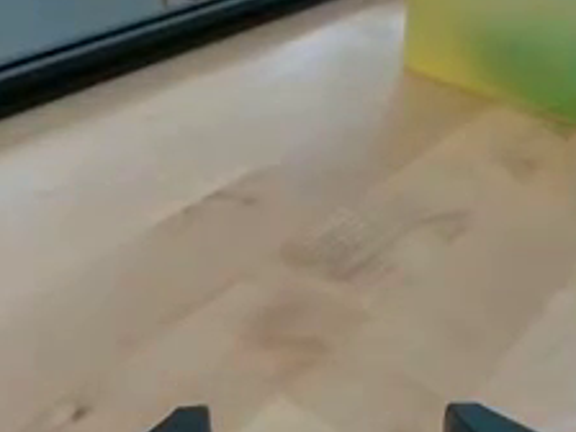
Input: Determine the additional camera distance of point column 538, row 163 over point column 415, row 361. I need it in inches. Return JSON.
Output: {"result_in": 5.6}
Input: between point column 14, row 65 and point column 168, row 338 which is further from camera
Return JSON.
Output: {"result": "point column 14, row 65"}
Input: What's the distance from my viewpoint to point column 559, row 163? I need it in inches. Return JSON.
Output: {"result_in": 16.8}
